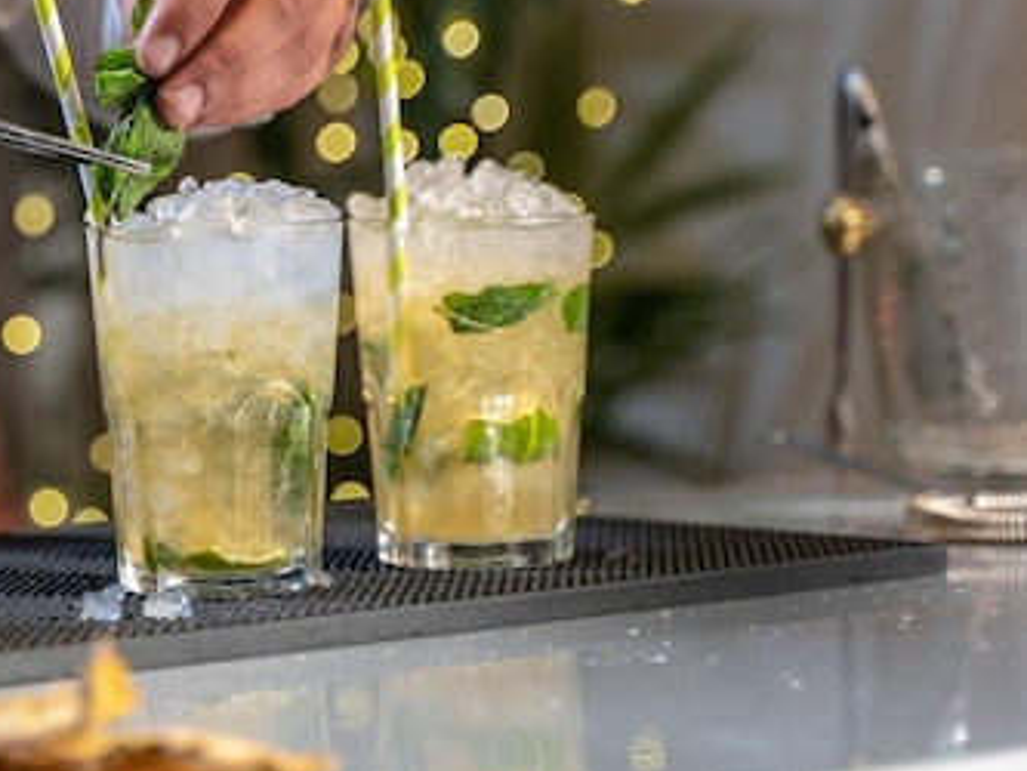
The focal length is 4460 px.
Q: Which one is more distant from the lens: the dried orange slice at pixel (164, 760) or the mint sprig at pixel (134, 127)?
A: mint sprig
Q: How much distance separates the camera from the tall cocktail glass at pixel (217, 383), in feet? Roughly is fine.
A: 5
